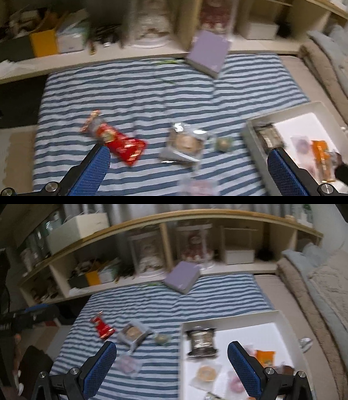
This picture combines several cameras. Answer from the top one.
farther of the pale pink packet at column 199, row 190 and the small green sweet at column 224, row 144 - The small green sweet
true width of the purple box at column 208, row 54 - 11 cm
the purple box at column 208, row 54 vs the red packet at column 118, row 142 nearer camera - The red packet
